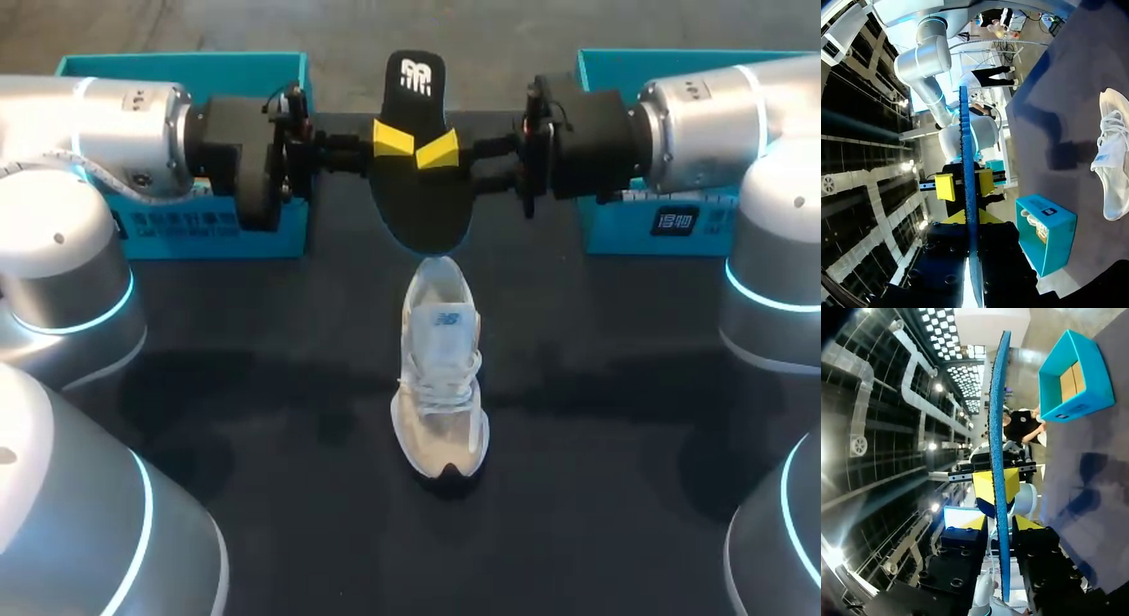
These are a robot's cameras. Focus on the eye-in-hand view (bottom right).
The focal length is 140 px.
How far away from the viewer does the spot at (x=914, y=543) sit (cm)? Close to 500.4 cm.
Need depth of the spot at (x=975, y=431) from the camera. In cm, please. It's about 758.7 cm away.
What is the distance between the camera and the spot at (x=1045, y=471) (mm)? Estimated at 818 mm.
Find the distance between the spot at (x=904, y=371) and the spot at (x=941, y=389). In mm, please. The distance is about 3079 mm.
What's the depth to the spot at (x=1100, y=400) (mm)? Around 235 mm.
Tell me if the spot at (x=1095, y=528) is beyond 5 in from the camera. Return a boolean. true
